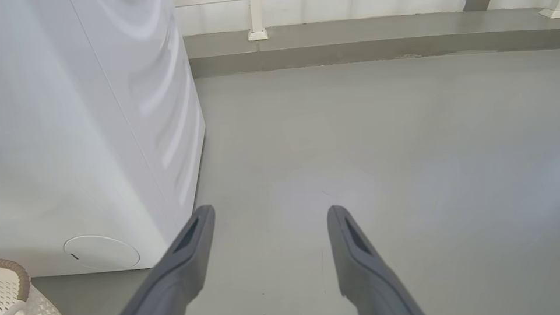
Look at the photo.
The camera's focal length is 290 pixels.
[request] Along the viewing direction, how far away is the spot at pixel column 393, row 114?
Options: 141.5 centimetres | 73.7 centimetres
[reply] 73.7 centimetres
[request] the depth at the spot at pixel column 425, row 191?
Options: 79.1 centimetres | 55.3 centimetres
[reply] 55.3 centimetres
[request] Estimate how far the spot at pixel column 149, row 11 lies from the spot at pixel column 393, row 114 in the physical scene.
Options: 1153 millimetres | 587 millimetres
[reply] 587 millimetres
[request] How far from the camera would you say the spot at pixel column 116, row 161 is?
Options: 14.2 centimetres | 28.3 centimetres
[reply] 28.3 centimetres
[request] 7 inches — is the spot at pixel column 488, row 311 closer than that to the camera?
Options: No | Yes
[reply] No
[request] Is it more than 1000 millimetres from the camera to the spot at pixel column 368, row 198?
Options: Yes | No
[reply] No
